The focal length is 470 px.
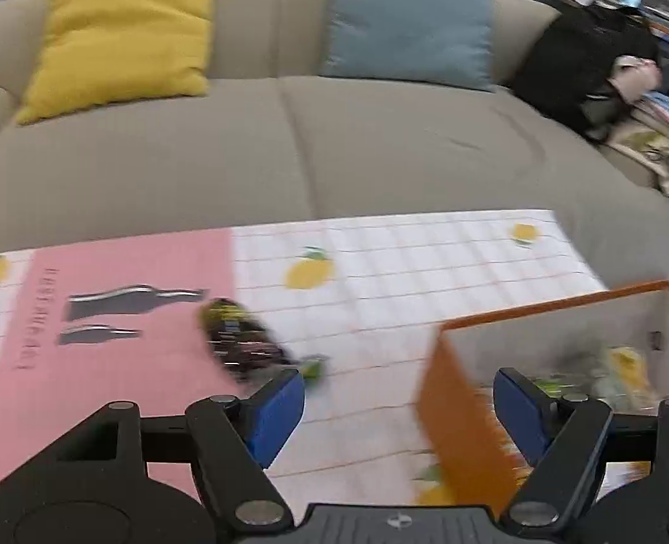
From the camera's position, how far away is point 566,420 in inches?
3.60

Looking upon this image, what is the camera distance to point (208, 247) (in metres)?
0.577

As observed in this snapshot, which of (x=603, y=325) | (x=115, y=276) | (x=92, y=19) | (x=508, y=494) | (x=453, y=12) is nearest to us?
(x=508, y=494)

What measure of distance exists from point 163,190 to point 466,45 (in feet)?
2.771

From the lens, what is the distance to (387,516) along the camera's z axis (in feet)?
0.197

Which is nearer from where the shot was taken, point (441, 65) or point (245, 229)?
point (245, 229)

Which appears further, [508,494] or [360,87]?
[360,87]

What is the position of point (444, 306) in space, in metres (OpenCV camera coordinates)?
(0.125, 0.040, 0.522)

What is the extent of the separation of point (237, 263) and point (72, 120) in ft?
1.902

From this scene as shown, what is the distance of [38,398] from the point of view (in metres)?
0.383

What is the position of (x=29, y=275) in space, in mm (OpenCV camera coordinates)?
(-399, 5, 510)

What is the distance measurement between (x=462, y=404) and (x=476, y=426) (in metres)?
0.023

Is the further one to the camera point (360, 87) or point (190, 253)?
point (360, 87)

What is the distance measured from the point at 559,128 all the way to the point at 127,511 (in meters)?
1.144

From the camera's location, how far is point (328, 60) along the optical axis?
3.511 ft

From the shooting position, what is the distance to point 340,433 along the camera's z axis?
1.289 feet

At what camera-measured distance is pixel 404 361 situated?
0.459 meters

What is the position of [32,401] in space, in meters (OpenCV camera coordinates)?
(-0.304, 0.126, 0.380)

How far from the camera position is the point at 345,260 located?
0.576 metres

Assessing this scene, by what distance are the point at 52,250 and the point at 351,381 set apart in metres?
0.437

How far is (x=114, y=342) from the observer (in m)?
0.448

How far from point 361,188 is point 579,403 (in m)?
0.647

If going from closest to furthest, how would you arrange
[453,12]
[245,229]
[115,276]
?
1. [115,276]
2. [245,229]
3. [453,12]
